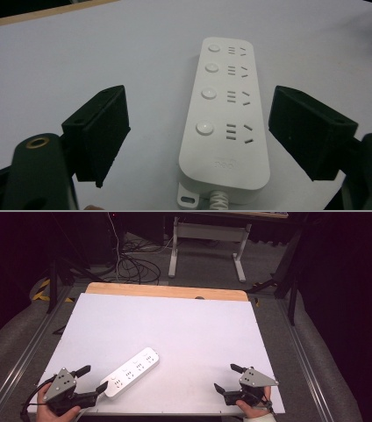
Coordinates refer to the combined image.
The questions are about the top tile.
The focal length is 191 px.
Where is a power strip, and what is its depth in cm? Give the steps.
Pixel: (224, 118)
Endpoints: (186, 122), (264, 124)
Apparent size = √((264 - 186)² + (124 - 122)²) = 78 px
Real size ≈ 6.7 cm
Depth = focal length × real size / apparent size = 191 × 6.7 / 78 = 16.4 cm
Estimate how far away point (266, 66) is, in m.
0.274
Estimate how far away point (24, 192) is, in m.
0.050
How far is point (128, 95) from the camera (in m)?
0.229
